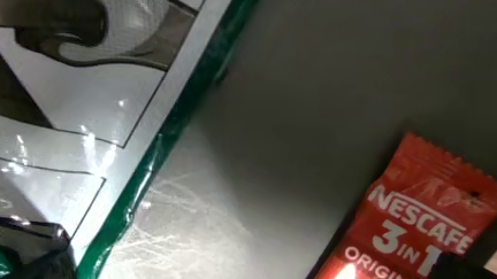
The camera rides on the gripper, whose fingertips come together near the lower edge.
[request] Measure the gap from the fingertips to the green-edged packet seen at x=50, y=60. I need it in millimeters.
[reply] 68 mm.
